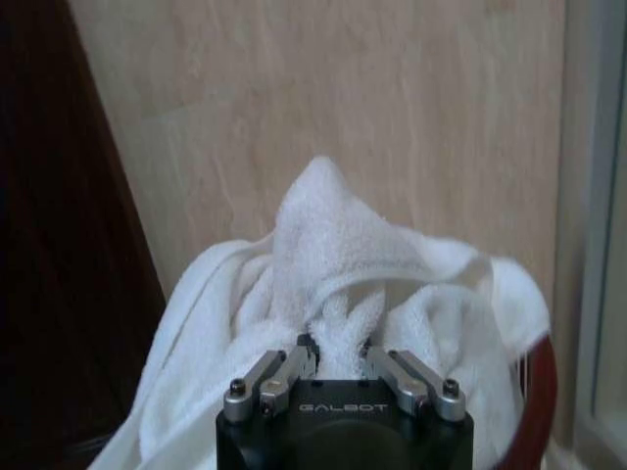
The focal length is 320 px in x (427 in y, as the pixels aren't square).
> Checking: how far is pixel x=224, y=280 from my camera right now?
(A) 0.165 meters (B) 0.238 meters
B
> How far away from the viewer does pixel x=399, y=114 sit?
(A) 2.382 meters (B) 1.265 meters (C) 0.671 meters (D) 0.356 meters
D
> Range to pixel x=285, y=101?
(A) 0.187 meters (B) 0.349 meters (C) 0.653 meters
B
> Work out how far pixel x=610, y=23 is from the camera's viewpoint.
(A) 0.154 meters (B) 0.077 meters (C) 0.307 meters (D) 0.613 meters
C
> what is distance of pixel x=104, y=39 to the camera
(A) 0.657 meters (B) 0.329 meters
B
